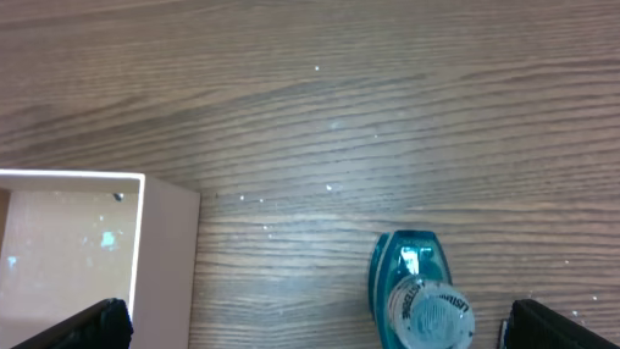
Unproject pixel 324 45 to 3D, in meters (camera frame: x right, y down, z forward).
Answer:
(0.013, -0.119, 0.366)

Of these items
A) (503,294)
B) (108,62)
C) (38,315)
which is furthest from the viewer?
(108,62)

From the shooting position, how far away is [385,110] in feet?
1.15

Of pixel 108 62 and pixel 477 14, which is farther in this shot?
pixel 108 62

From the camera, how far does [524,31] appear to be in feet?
1.15

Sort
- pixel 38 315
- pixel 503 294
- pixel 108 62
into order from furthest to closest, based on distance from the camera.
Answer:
pixel 108 62
pixel 38 315
pixel 503 294

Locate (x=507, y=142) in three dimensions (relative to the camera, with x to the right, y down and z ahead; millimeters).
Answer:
(168, -28, 335)

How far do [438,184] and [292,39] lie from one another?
0.19m

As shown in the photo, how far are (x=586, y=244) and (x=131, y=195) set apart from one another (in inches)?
15.26

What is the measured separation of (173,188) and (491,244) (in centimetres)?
25.5

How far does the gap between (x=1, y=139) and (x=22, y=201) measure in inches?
2.74

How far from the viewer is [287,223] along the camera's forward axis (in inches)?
13.42

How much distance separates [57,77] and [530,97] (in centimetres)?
44.1

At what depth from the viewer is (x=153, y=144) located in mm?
365

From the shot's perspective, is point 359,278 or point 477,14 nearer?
point 359,278

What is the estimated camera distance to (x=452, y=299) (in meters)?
0.15

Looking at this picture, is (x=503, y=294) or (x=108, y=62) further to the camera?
(x=108, y=62)

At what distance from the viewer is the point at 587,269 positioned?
312 millimetres

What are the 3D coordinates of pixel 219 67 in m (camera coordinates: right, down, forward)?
(-0.085, -0.100, 0.372)

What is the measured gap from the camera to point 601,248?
1.028 feet

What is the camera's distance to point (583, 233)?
0.32 metres

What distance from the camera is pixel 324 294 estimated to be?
32.8 cm

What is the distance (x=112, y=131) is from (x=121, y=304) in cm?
31.8
